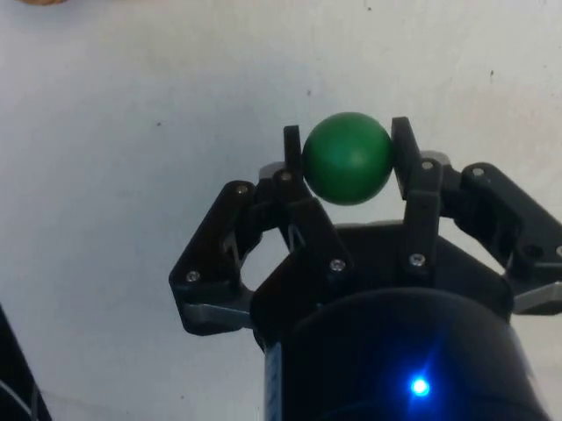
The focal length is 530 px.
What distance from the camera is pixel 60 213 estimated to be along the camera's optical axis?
45.4cm

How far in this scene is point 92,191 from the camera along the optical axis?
1.441ft

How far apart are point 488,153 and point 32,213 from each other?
37.1 centimetres

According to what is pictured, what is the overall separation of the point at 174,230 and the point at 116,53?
0.152 m

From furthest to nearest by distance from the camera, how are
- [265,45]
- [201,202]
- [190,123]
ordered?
1. [201,202]
2. [190,123]
3. [265,45]

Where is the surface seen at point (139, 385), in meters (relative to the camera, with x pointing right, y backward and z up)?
(-0.155, -0.583, -0.180)

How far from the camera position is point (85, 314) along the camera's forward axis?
1.718 feet

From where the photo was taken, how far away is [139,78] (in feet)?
1.251

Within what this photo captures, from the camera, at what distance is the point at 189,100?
0.389m

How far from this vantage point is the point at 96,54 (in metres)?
0.373

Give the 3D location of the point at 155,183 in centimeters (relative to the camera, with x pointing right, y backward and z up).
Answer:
(-10.2, -43.2, 2.9)

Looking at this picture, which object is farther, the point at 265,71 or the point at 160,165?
the point at 160,165

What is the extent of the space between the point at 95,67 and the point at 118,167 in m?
0.081

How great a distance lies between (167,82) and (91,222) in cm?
14.9

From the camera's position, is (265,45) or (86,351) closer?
(265,45)

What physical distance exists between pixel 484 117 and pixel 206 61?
0.201 meters

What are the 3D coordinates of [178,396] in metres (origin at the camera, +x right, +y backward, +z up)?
(-0.114, -0.591, -0.194)

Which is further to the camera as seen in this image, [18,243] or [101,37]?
[18,243]

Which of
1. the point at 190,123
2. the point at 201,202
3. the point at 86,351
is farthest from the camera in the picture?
the point at 86,351

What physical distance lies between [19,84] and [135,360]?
0.300 metres

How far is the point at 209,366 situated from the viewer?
1.837ft

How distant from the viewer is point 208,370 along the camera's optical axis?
56.4 cm

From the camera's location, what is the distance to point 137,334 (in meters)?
0.536
